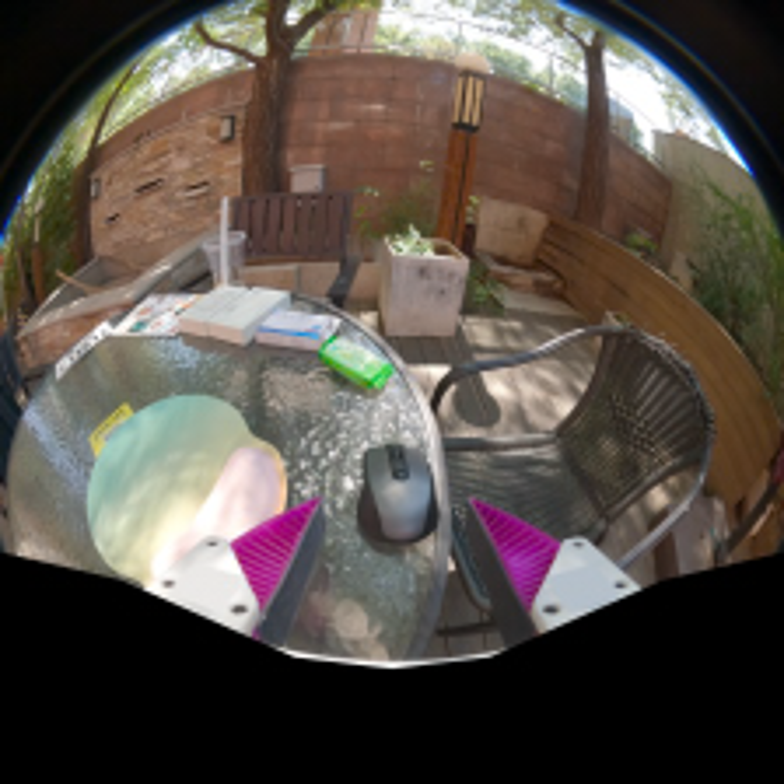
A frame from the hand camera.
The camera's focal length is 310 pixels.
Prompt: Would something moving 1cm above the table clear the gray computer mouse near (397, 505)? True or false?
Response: false

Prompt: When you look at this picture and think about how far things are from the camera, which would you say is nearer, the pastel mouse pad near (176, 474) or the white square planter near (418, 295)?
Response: the pastel mouse pad

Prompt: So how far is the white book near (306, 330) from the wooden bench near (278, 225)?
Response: 87.2cm

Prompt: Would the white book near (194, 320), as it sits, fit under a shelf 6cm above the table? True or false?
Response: true

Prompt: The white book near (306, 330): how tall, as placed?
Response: 1.7cm

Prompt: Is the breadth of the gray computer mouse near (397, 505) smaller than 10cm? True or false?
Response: true

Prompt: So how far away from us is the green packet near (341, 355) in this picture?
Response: 35.7cm

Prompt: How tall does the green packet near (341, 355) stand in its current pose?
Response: 1.8cm

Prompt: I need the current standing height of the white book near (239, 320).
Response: 2.5cm

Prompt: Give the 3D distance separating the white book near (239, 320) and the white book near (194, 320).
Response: 8.7cm

